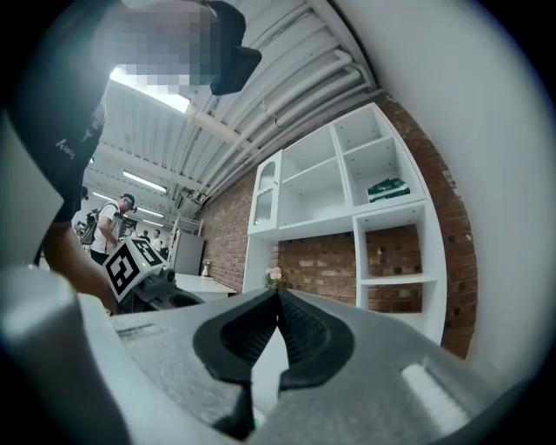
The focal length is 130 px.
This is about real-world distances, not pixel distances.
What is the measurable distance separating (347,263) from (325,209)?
39.7 cm

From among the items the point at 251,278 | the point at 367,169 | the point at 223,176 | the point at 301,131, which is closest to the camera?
the point at 367,169

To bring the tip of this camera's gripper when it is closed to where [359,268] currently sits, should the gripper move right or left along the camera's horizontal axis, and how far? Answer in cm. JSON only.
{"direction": "right", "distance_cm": 30.5}

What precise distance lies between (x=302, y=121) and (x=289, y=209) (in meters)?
1.188

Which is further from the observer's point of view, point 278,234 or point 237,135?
point 237,135

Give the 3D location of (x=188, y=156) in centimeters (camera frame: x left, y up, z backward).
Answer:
(189.4, 137.7, -229.5)

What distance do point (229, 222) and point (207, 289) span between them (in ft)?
3.670

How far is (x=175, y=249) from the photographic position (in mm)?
2234

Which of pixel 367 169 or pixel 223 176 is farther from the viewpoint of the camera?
pixel 223 176

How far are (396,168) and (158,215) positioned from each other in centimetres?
720.3

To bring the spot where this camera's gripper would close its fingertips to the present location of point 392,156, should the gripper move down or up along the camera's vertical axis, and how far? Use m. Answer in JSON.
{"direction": "up", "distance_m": 0.407}

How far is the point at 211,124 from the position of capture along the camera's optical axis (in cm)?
160.2

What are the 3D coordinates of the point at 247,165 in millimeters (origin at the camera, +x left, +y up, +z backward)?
(519, 942, -2097)

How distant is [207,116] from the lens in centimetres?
153.7

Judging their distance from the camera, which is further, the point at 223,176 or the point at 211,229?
the point at 211,229

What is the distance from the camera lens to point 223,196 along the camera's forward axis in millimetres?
2705

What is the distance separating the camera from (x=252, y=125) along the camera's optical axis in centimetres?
140.2

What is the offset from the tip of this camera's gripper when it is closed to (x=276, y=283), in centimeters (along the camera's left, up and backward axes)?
(0.2, -42.8, -84.8)

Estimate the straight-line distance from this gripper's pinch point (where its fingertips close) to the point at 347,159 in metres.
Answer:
0.763

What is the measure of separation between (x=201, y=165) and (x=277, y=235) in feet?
8.911

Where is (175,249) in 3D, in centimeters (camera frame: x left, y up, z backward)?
(200.4, -56.4, -218.0)

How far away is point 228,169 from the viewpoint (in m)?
2.137

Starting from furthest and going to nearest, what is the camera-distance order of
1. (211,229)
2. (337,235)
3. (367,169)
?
(211,229)
(337,235)
(367,169)

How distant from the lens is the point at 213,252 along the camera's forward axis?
2.258 m

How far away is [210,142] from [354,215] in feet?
8.513

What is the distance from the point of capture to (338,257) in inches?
31.17

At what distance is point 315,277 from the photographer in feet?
2.808
